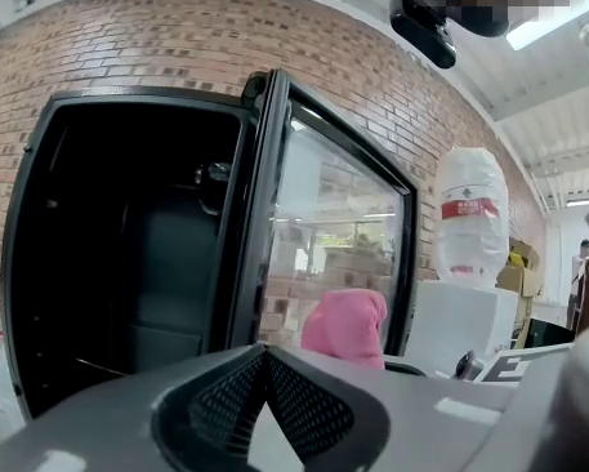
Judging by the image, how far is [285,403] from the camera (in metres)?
0.077

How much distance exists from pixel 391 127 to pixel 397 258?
0.786 metres

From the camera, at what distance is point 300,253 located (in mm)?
239

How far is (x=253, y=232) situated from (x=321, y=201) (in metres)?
0.132

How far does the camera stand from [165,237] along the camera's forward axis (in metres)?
0.454

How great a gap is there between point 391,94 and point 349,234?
41.26 inches

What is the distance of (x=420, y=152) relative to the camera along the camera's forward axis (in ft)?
2.991

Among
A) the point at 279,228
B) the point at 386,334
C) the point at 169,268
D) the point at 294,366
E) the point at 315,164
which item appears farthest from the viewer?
the point at 169,268

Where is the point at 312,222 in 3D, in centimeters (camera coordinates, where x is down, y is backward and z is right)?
(-1.7, -25.0, 2.3)

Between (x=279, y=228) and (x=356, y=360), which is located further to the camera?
(x=279, y=228)

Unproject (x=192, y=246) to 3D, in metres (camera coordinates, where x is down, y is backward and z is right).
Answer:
(0.027, -0.476, -0.273)

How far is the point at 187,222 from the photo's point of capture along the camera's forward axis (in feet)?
1.563

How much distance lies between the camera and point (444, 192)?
0.621 m

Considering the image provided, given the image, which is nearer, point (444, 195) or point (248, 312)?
point (248, 312)

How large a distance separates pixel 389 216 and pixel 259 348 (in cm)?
35.0

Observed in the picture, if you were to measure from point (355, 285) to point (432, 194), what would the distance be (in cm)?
90.9

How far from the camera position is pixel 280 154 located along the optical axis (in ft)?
0.620

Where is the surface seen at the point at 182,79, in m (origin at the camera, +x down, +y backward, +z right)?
(-0.593, -0.544, -0.387)

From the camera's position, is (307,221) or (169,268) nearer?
(307,221)

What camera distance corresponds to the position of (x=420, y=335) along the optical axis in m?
0.556

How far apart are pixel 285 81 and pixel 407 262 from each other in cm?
36.8

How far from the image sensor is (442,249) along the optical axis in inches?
23.60

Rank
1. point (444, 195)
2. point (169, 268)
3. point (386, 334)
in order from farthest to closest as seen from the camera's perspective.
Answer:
point (444, 195) → point (169, 268) → point (386, 334)
